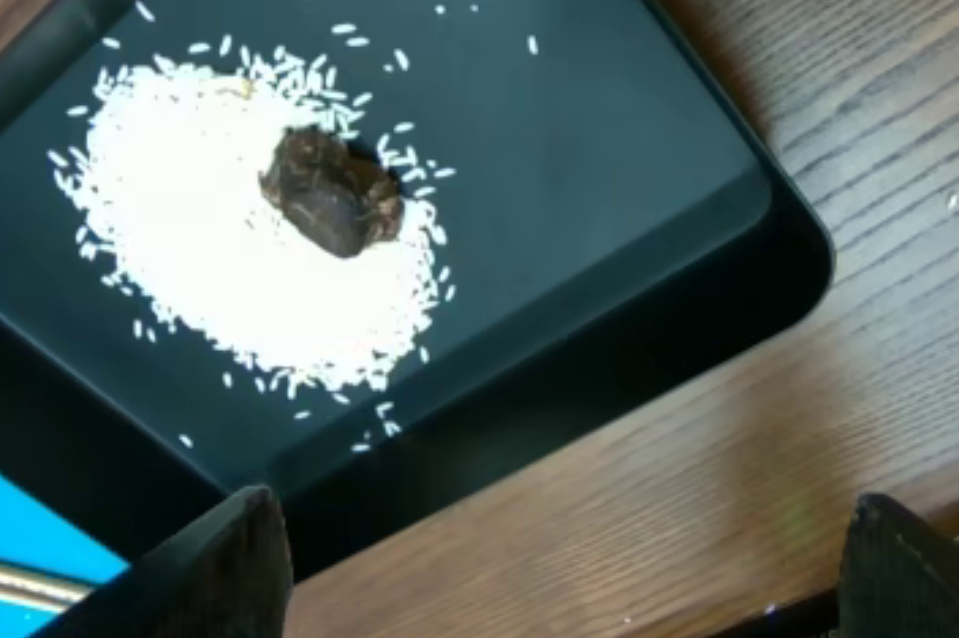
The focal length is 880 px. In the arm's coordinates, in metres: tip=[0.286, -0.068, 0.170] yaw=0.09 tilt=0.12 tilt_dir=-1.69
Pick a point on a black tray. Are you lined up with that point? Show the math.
Black tray: at (637, 256)
Going straight down, the gripper lands at: (580, 12)
Offset right in the picture ≈ 0.020 m
Offset up in the picture ≈ -0.081 m
Picture right, in the arm's axes = (cos(yaw), sin(yaw)) = (cos(0.09), sin(0.09)) = (0.996, 0.090)
Picture up, in the arm's axes = (-sin(yaw), cos(yaw)) = (-0.090, 0.996)
Move = offset right × picture right + offset up × picture up = 0.020 × (0.996, 0.090) + (-0.081) × (-0.090, 0.996) = (0.027, -0.079) m
Goal = tip + move = (0.286, -0.068) + (0.027, -0.079) = (0.313, -0.147) m
Distance to move = √(0.027² + (-0.079)²) = 0.083 m
Lined up (within 0.02 m)? 0.083 ≥ 0.02, so no
